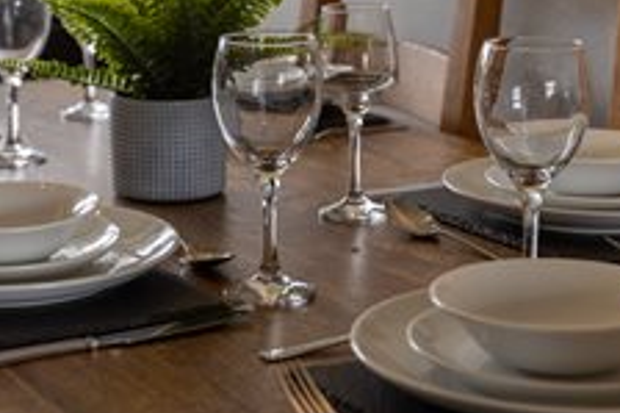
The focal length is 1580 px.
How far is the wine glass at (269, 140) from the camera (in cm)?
116.2
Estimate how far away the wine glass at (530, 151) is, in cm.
114.0
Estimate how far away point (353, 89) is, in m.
1.388
